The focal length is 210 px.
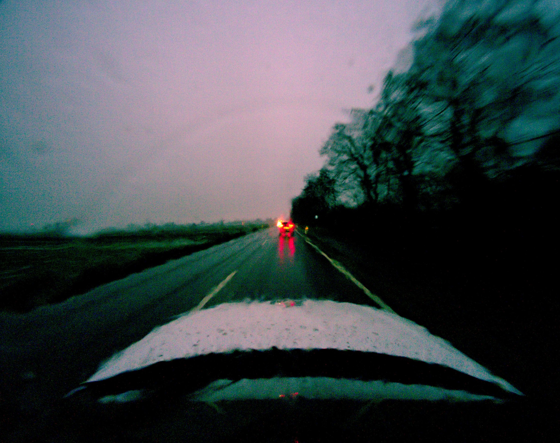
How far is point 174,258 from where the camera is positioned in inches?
443

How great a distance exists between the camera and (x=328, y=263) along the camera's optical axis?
781 centimetres

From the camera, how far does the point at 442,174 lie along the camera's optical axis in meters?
7.51

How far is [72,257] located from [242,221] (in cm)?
2555

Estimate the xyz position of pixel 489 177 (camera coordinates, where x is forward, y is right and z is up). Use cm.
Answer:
(627, 615, 128)

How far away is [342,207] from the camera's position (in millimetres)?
25053

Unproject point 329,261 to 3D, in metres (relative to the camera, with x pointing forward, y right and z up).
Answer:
(8.16, 1.77, -1.58)

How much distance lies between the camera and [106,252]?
2584cm

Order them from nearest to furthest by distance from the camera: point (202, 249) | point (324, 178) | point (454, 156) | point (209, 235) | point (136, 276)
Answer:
point (454, 156), point (136, 276), point (202, 249), point (324, 178), point (209, 235)

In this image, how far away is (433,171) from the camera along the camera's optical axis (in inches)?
285

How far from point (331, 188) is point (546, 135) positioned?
70.0 feet

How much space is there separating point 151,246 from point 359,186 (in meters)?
31.7

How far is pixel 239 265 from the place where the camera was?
24.8 feet

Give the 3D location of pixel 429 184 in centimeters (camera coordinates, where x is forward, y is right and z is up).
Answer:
(787, 546, 132)

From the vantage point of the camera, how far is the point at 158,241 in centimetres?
3761

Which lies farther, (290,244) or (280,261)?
(290,244)

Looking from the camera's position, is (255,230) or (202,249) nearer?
(202,249)

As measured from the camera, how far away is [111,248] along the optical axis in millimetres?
31155

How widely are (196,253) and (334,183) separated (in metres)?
18.9

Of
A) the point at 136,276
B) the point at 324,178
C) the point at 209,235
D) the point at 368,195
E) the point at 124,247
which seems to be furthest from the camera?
the point at 209,235

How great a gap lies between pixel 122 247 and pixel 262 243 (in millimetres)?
30114

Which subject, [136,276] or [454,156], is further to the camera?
[136,276]

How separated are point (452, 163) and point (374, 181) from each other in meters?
17.7
